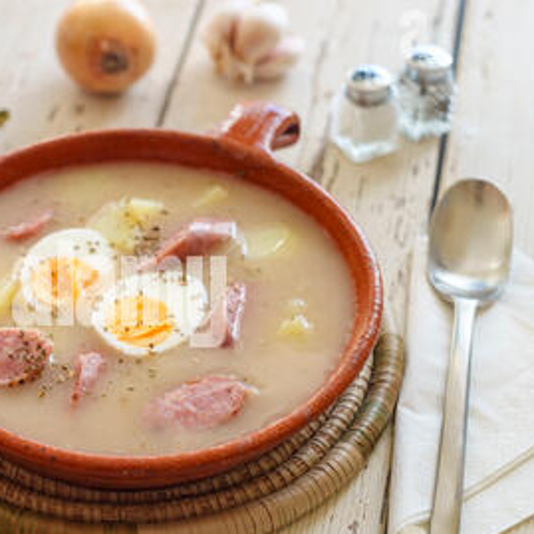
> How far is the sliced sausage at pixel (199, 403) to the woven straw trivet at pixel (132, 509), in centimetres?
5.1
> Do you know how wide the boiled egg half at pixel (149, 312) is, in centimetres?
3.5
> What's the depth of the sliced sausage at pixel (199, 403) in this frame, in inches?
27.0
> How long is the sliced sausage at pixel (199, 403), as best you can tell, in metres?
0.045
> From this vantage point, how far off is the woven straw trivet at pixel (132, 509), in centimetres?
68.1
